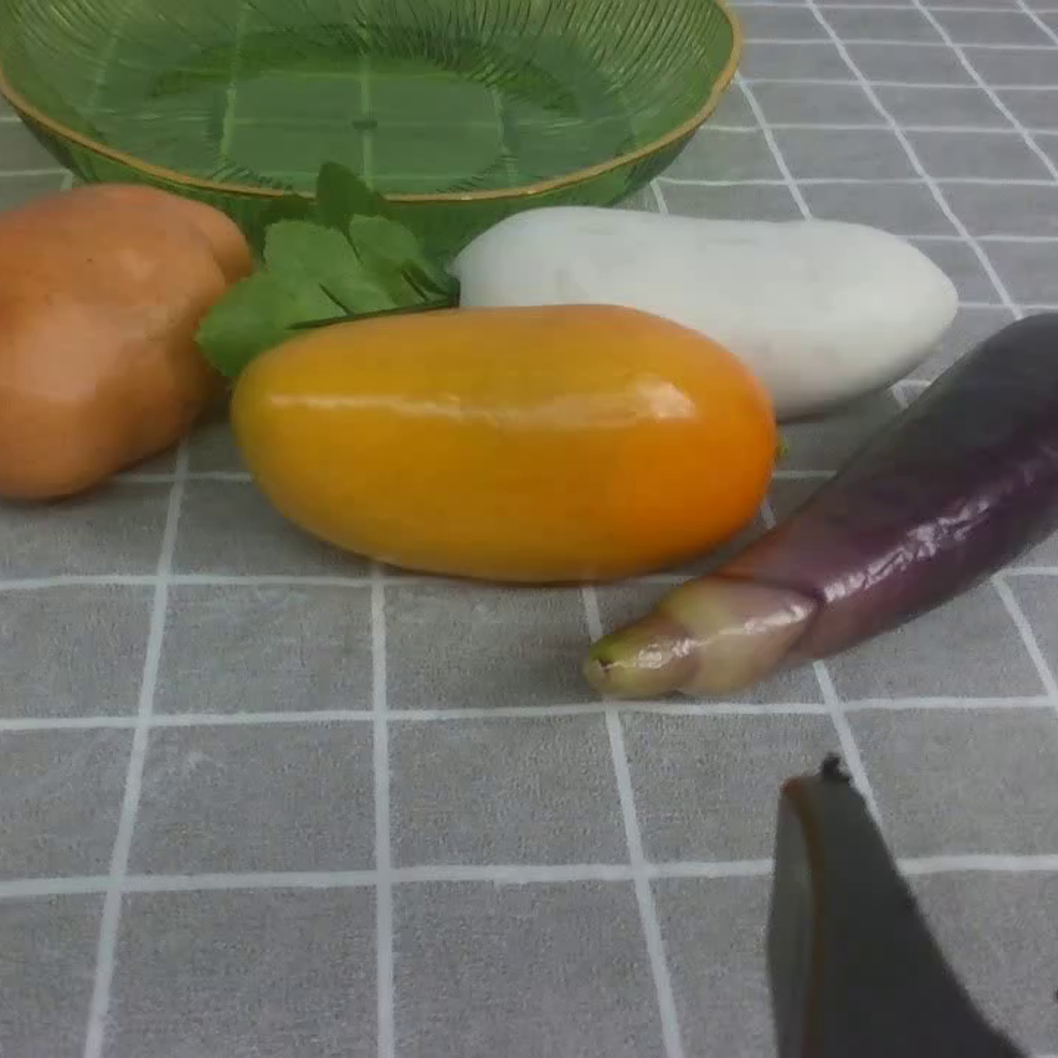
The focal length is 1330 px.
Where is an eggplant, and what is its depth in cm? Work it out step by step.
Position in the image: (995, 453)
Edge pixels: (827, 480), (930, 611)
Size in pixels = √((930 − 827)² + (611 − 480)²) = 167 px
Actual size ≈ 3.5 cm
Depth = focal length × actual size ÷ size in pixels = 1330 × 3.5 ÷ 167 = 27.9 cm
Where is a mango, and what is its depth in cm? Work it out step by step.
Position in the image: (525, 443)
Edge pixels: (241, 453), (777, 437)
Size in pixels = √((777 − 241)² + (453 − 437)²) = 536 px
Actual size ≈ 11.3 cm
Depth = focal length × actual size ÷ size in pixels = 1330 × 11.3 ÷ 536 = 28.0 cm
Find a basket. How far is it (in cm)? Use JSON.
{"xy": [500, 108], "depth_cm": 49.0}
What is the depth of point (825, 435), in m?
0.34
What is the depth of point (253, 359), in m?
0.30
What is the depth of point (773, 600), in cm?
26.5
